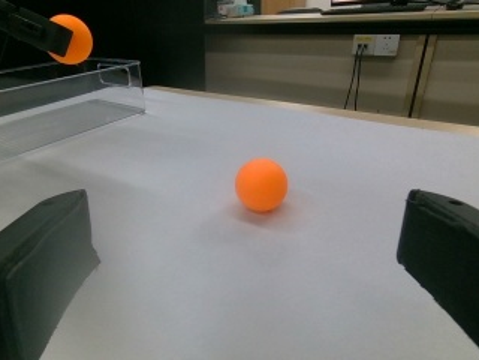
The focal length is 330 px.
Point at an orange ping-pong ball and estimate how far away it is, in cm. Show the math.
Location: (261, 179)
Edges: (261, 158), (261, 212)
Size in pixels = 212 - 158 = 54 px
Real size: about 4.0 cm
Depth = focal length * real size / size in pixels = 330 * 4.0 / 54 = 24.4 cm
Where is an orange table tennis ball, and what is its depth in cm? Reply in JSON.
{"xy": [80, 48], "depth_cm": 27.3}
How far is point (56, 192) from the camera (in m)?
0.303
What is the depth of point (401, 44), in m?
1.328
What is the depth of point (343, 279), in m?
0.187
